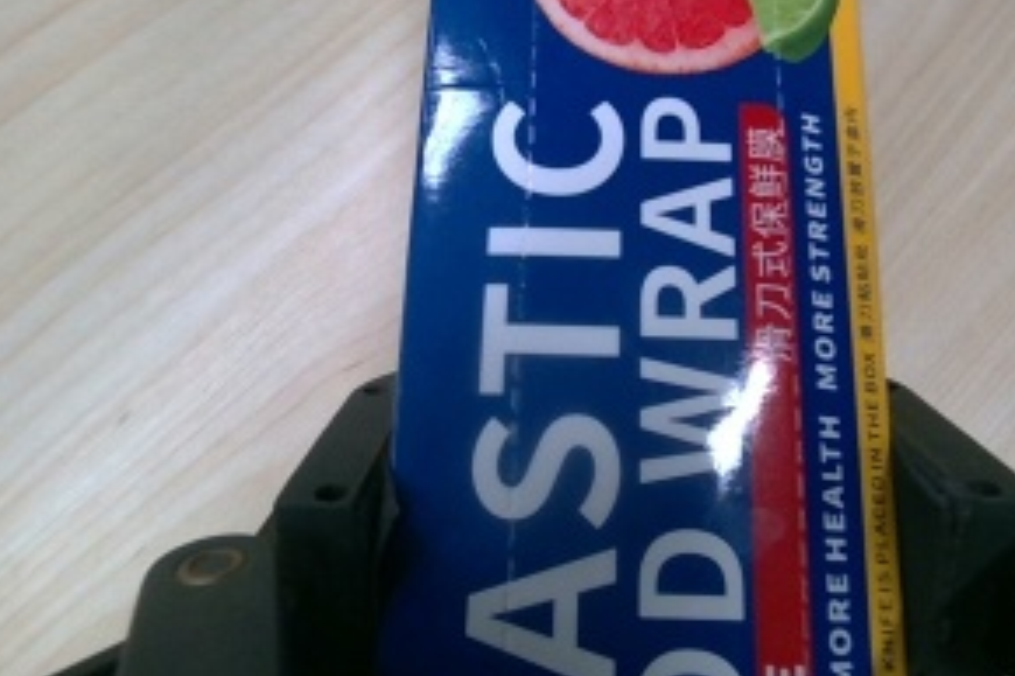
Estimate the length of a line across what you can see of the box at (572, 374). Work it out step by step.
Physical size ≈ 5.7 cm
Edges: (400, 374), (883, 374)
Apparent size = 883 - 400 = 483 px
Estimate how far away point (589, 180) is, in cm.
9.8
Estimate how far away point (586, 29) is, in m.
0.109
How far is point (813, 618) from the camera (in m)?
0.081
